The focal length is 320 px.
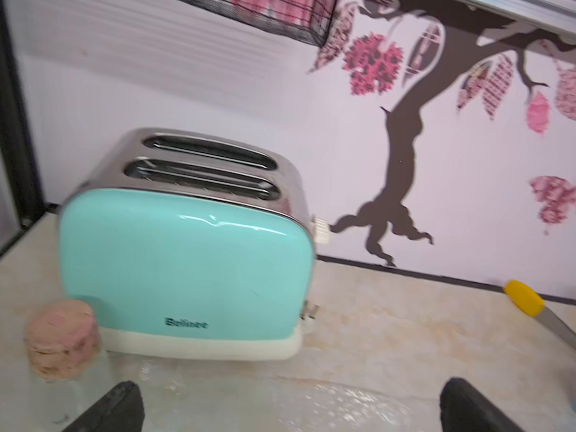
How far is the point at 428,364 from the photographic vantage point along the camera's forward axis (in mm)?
445

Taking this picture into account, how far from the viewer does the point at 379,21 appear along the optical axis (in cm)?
43.1

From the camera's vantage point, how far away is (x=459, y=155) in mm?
536

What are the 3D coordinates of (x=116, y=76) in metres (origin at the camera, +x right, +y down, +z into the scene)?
(-0.242, -0.184, 0.449)

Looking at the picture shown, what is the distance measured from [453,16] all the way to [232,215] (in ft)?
1.29

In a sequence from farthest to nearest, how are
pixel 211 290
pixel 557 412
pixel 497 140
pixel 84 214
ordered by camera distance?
1. pixel 497 140
2. pixel 557 412
3. pixel 211 290
4. pixel 84 214

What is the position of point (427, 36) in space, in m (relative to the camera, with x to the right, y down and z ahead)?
(0.192, -0.231, 0.441)

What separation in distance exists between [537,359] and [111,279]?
0.63m

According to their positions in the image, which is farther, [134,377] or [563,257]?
[563,257]

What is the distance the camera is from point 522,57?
0.46 metres

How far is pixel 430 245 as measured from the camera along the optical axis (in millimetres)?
628

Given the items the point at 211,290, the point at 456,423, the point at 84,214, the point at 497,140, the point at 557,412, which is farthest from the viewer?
the point at 497,140

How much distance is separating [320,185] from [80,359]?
407mm

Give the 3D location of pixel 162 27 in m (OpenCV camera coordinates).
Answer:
(-0.166, -0.233, 0.424)

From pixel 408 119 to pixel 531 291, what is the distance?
1.260 feet

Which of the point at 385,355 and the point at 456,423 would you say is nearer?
the point at 456,423

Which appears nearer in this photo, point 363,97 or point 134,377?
point 134,377

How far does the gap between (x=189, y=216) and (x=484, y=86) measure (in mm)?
465

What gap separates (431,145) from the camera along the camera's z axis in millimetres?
527

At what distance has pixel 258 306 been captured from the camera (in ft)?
1.14

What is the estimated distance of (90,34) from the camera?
1.389 ft

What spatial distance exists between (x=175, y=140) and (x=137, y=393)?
31.6 centimetres

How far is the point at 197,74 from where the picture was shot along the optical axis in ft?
1.49
